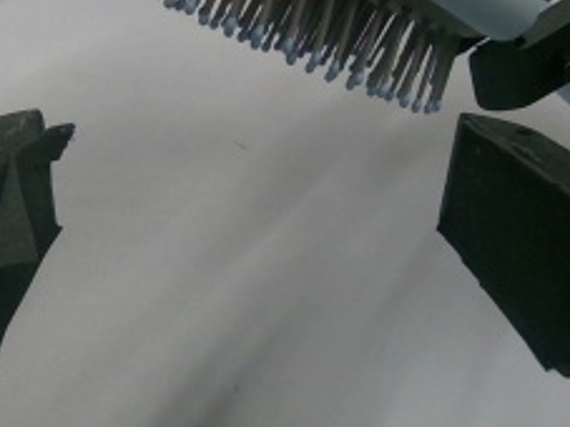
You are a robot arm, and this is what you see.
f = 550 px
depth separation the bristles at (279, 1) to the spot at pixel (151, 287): 6 centimeters
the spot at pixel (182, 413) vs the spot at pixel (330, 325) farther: the spot at pixel (330, 325)
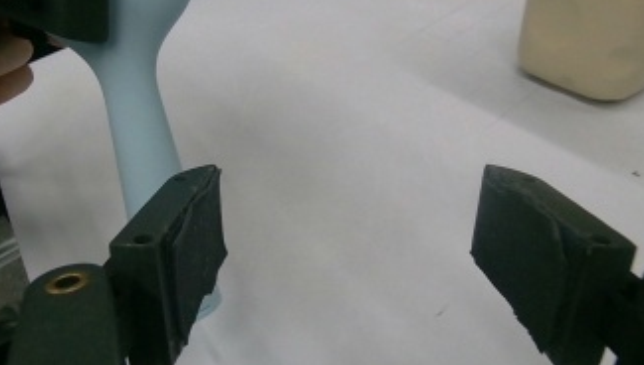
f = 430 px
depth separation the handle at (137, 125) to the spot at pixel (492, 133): 12 centimeters
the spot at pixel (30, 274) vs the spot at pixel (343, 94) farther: the spot at pixel (343, 94)
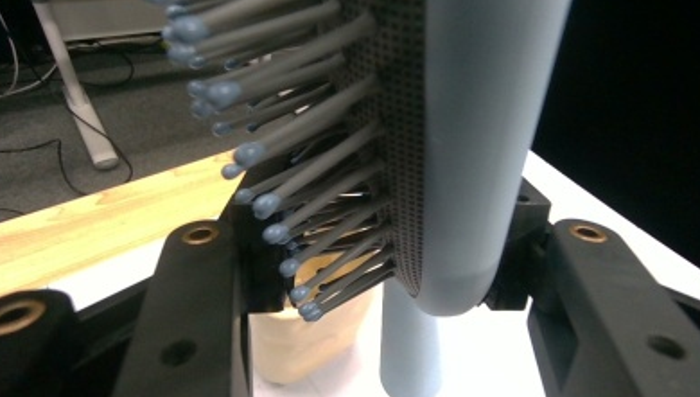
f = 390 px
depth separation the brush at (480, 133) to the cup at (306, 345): 17 centimeters
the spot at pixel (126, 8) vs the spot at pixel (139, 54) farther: the spot at pixel (139, 54)
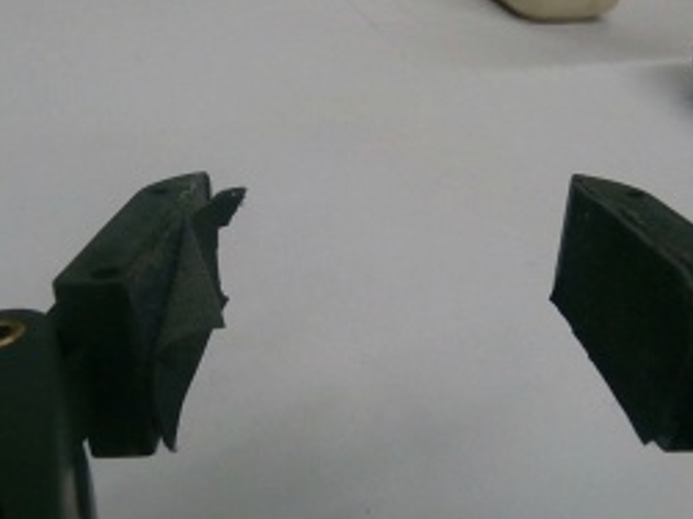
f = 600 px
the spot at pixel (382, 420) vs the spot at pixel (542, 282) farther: the spot at pixel (542, 282)
